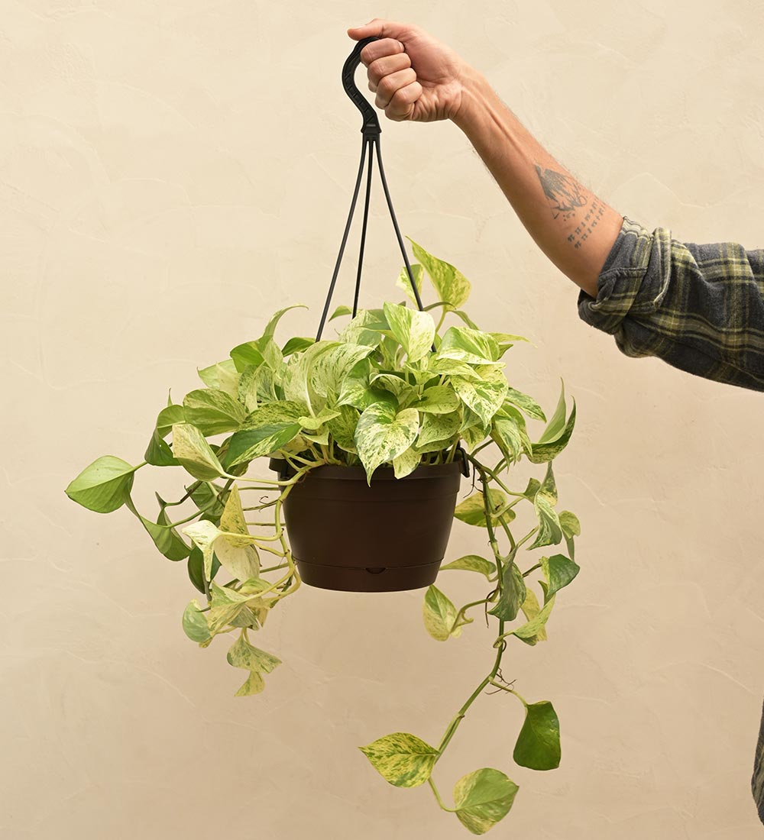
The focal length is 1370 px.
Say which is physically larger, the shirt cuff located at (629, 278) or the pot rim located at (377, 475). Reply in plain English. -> I think the pot rim.
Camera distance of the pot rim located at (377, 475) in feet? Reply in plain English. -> That's 4 feet.
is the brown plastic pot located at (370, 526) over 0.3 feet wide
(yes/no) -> Yes
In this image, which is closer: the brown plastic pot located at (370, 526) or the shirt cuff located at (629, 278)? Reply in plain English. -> The closer one is the brown plastic pot.
